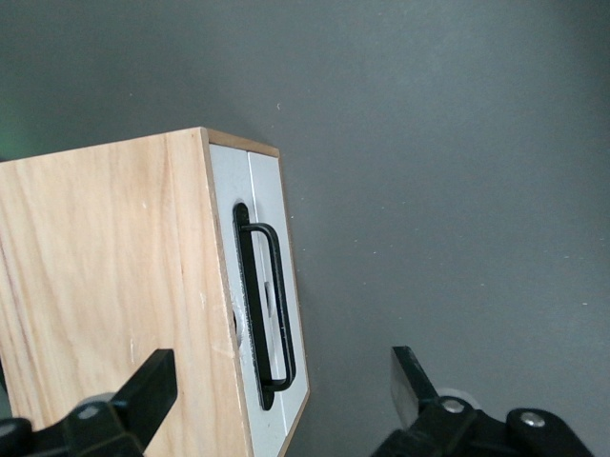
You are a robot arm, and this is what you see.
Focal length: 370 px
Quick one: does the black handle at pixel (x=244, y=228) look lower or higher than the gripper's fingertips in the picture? In the picture, the black handle at pixel (x=244, y=228) appears higher than the gripper's fingertips.
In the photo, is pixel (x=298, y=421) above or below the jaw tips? Pixel (x=298, y=421) appears below the jaw tips in the photo.
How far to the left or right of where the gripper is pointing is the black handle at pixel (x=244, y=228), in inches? Probably 1.9 inches left.
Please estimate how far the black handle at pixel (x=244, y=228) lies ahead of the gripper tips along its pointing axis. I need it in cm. About 18.2 centimetres.
